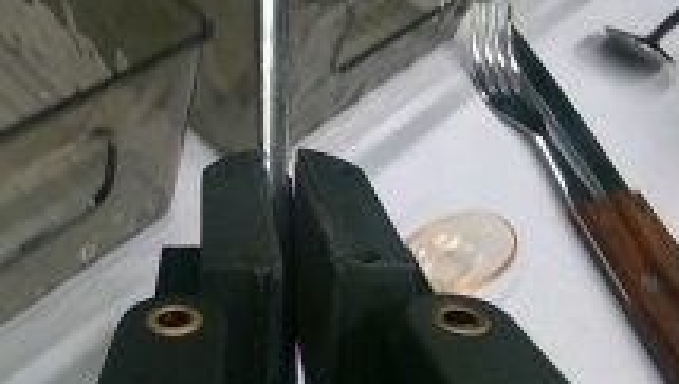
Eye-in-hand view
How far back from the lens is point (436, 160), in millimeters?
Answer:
About 287 millimeters.
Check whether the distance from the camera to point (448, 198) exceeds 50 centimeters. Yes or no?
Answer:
No.
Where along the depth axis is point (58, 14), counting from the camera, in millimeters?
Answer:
About 219 millimeters.
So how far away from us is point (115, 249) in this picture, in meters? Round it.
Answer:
About 0.21 meters.
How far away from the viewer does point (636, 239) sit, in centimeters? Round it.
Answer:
About 27 centimeters.
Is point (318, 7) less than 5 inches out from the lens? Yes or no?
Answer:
No.
